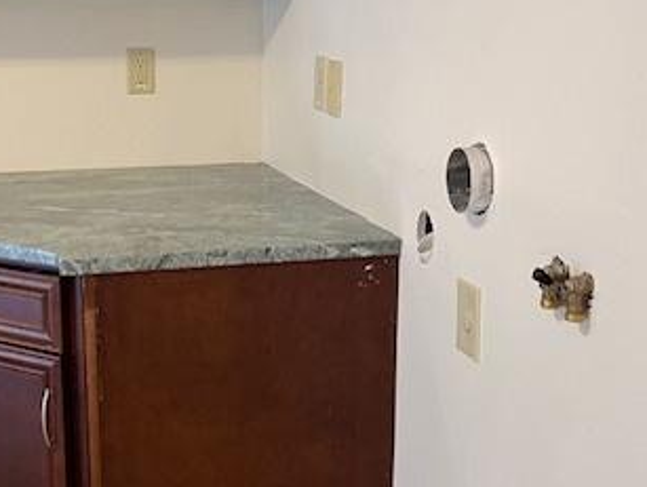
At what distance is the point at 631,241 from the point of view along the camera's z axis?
1.21 m

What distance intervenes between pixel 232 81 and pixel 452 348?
4.02ft

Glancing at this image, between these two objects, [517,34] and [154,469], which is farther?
[154,469]

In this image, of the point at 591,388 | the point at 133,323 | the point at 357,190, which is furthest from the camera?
the point at 357,190

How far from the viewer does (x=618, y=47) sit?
1.21 meters

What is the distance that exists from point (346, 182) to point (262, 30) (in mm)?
701

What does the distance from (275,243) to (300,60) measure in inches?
28.0

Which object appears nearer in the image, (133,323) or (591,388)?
(591,388)

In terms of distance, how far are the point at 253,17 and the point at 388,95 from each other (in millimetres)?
880

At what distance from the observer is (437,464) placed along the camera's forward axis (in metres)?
1.82

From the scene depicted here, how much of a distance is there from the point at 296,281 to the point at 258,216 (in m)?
0.26

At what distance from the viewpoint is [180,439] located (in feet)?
6.10

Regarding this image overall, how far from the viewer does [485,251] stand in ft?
5.22

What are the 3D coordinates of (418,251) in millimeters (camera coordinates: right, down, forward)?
(166, 14, 1832)

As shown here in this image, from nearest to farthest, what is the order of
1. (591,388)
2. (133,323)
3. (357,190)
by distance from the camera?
(591,388), (133,323), (357,190)

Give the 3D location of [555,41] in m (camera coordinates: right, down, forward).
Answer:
(0.30, -0.26, 1.34)

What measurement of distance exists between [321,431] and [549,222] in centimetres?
74

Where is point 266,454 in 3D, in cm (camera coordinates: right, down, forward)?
(-11, 39, 192)

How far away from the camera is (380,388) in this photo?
6.44 feet

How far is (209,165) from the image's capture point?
2.70 metres

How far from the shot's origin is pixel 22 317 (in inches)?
73.2

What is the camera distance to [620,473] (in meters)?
1.27

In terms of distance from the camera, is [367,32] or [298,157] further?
[298,157]
